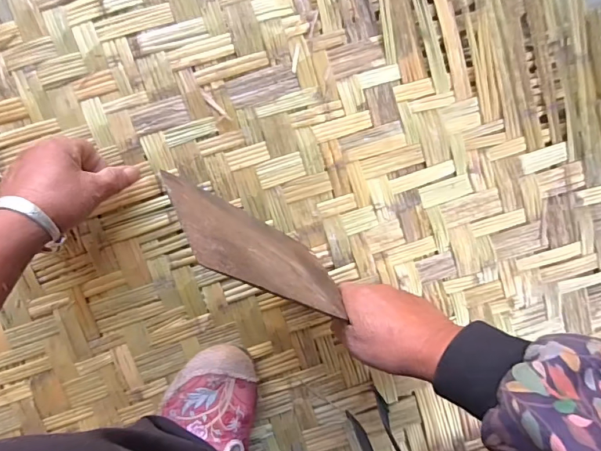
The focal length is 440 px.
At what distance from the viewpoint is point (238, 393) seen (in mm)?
430

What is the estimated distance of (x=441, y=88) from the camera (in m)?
0.486

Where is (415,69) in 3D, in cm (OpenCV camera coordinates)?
(11.5, -15.9, 48.0)

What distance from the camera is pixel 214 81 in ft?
1.425

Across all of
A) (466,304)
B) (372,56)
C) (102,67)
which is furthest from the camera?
(466,304)

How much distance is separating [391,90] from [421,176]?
95 mm

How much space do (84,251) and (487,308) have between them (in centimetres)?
44.2

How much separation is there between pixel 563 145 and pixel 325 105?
0.263 m

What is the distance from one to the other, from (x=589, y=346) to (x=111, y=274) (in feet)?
1.299

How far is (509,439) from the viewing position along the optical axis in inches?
11.28

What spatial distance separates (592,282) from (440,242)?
18.9 cm

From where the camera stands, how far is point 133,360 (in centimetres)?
43.9

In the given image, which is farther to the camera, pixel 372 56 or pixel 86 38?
pixel 372 56

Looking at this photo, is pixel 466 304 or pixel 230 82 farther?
pixel 466 304

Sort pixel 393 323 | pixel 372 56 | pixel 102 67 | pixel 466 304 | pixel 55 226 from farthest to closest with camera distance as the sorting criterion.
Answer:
1. pixel 466 304
2. pixel 372 56
3. pixel 102 67
4. pixel 393 323
5. pixel 55 226

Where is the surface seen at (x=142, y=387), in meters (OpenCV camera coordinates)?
(-0.169, 0.172, 0.445)

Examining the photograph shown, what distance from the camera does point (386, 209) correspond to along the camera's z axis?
19.15 inches

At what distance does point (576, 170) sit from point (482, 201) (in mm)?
108

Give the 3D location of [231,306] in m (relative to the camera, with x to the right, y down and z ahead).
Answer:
(-0.074, 0.085, 0.456)

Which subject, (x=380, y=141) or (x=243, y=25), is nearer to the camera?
(x=243, y=25)

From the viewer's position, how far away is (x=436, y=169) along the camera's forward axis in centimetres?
49.4

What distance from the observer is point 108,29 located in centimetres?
40.8

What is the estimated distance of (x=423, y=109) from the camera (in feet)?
1.584
